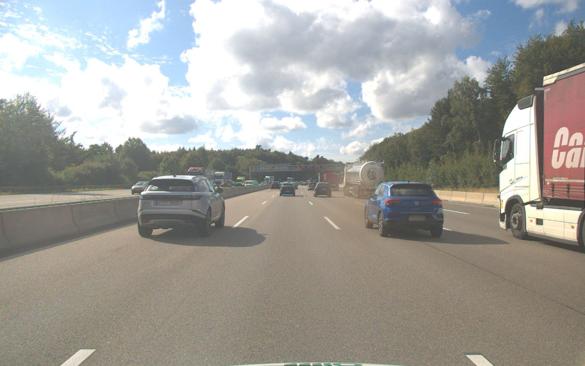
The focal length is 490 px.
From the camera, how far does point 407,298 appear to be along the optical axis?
6.69m

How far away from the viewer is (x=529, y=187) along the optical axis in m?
13.4

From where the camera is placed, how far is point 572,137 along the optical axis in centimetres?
1126

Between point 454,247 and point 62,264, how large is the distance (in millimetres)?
8601

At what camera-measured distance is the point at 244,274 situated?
27.1 ft

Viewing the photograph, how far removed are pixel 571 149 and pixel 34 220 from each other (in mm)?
12874

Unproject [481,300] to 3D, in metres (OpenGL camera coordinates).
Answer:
(2.44, -1.52, -6.51)

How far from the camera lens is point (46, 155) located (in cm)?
6967

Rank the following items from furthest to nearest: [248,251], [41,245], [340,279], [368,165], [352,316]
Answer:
[368,165]
[41,245]
[248,251]
[340,279]
[352,316]

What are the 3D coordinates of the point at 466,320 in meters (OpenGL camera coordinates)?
(1.90, -1.50, -5.52)

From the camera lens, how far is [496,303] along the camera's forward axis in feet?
20.9

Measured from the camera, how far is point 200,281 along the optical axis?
7624 millimetres

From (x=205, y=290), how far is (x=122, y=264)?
2911mm

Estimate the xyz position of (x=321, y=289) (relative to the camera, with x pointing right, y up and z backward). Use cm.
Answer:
(35, -151, -711)

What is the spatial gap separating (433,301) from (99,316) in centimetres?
410

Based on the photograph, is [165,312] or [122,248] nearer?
[165,312]

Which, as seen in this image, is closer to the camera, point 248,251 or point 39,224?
point 248,251

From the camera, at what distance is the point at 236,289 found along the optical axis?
7.06 metres

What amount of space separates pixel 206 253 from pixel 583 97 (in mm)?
8885

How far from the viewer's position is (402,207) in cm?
1251

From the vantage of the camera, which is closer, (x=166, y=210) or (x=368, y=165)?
(x=166, y=210)

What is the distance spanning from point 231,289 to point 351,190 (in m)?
46.7

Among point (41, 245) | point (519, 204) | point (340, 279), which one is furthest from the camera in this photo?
point (519, 204)
